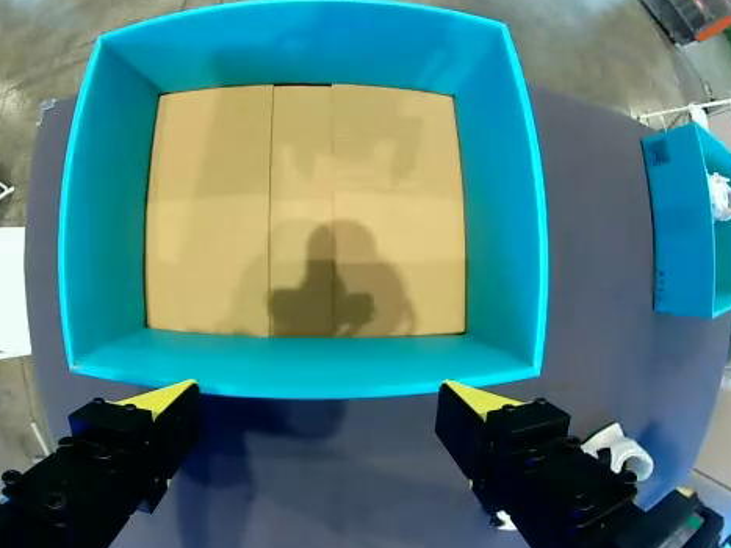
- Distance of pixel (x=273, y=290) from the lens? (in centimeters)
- 33.0 cm
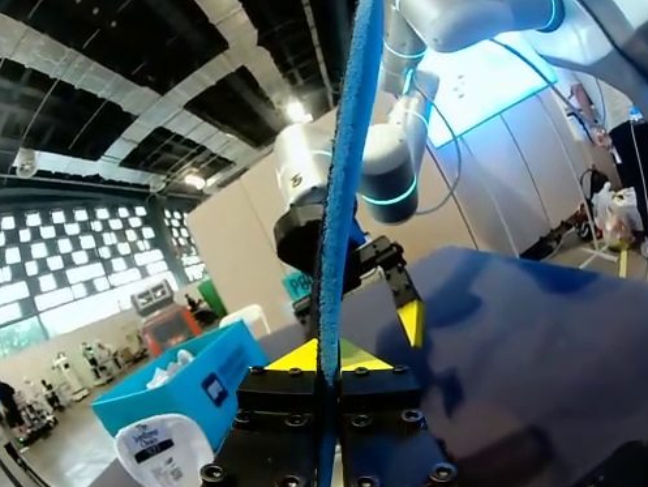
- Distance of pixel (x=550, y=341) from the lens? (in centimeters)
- 22.2 cm
